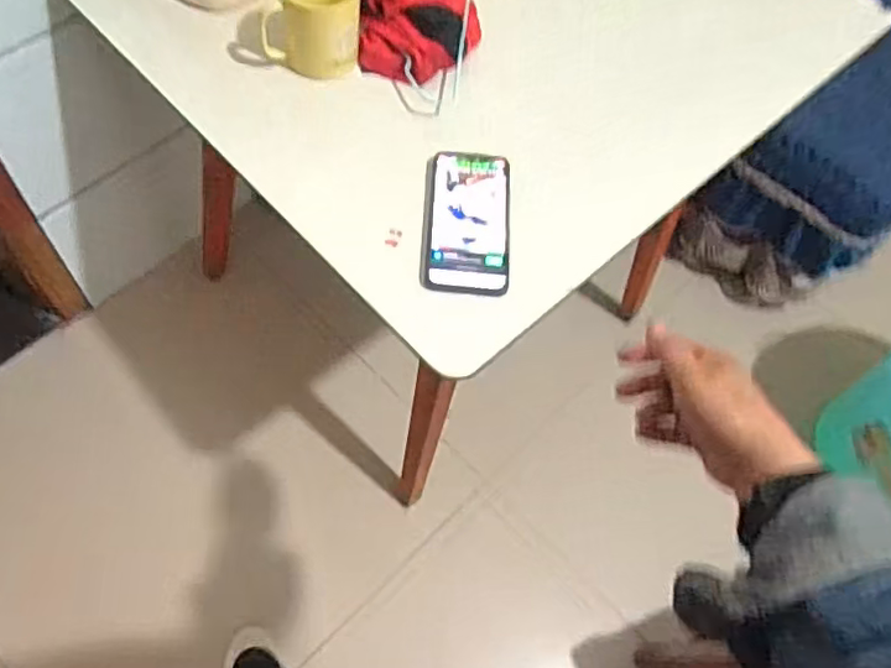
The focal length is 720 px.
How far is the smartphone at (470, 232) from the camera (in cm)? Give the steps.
Edge pixels: (471, 153), (464, 294)
Real size across the line of sight ≈ 14.6 cm
Apparent size = √((471 − 464)² + (294 − 153)²) = 141 px
Distance from the camera = focal length × real size ÷ apparent size = 720 × 14.6 ÷ 141 = 74.6 cm
